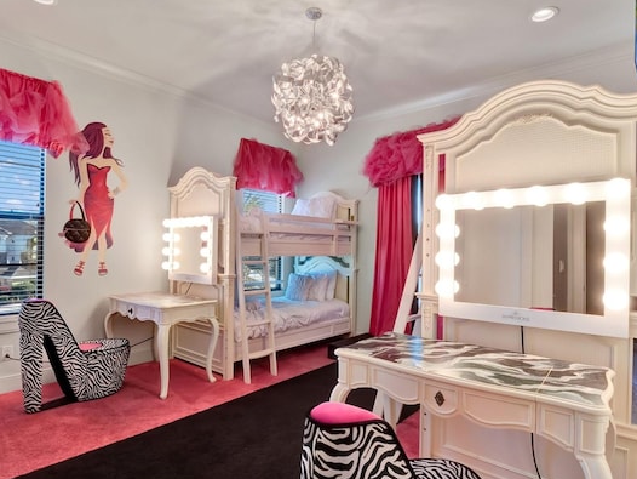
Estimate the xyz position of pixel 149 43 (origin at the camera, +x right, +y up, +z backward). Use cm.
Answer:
(-132, 153, -304)

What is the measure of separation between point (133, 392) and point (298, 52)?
9.89 ft

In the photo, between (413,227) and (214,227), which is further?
(413,227)

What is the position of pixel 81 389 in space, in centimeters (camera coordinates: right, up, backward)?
(-175, -111, -279)

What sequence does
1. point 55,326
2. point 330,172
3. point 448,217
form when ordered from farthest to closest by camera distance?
point 330,172
point 55,326
point 448,217

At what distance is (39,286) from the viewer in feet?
10.3

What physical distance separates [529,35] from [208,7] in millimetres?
2302

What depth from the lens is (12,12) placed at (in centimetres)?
268

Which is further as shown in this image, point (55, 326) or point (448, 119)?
point (448, 119)

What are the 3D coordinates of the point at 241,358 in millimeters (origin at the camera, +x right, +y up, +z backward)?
(-698, -1078, -3459)

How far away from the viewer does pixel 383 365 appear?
1.72m

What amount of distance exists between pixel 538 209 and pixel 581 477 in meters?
1.22

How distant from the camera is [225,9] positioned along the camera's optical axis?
2584mm

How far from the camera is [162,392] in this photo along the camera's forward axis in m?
2.92

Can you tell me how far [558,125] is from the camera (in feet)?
6.09

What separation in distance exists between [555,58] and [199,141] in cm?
342

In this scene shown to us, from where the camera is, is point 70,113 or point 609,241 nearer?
point 609,241

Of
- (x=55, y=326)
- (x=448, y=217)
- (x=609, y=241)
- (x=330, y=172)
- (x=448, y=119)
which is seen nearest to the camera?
(x=609, y=241)

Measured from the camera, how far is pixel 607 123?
1740mm

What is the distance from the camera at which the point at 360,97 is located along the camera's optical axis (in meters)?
4.06

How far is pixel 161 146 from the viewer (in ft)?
12.9

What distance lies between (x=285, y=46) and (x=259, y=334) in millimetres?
2454

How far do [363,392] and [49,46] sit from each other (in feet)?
12.5
